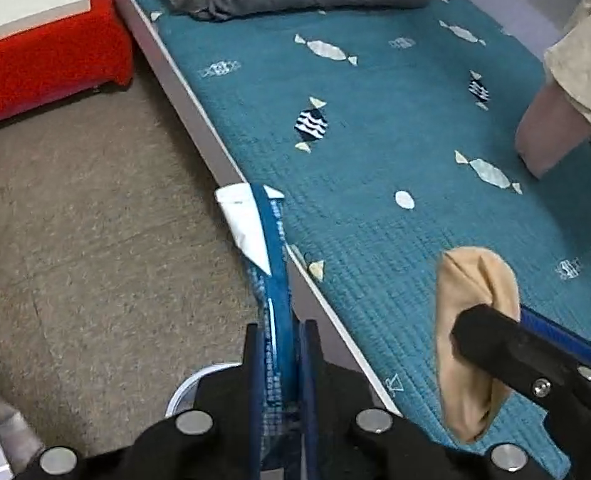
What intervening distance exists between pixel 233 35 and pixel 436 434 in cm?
95.9

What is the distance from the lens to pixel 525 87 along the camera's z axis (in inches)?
44.66

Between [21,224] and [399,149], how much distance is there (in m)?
1.022

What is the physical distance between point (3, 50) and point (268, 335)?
132.2cm

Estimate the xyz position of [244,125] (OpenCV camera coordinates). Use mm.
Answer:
(-99, -224, 835)

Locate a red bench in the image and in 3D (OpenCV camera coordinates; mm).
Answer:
(16, 77), at (-850, -493, 1069)

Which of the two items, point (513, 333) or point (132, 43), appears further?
point (132, 43)

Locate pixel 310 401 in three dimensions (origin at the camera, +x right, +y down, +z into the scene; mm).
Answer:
(3, 34, 88)

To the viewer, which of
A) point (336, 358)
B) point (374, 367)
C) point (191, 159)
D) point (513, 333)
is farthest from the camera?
point (191, 159)

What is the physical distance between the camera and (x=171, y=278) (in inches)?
42.90

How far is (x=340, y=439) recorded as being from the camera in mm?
77

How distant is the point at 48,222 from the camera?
3.583 feet

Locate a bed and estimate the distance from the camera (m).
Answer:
(414, 149), 0.888 m

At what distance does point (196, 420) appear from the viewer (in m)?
0.078

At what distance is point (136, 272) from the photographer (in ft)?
3.540

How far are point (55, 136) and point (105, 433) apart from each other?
3.087ft

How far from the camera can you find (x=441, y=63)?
1101 mm

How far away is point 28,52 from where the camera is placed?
40.57 inches

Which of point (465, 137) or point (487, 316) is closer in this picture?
point (487, 316)
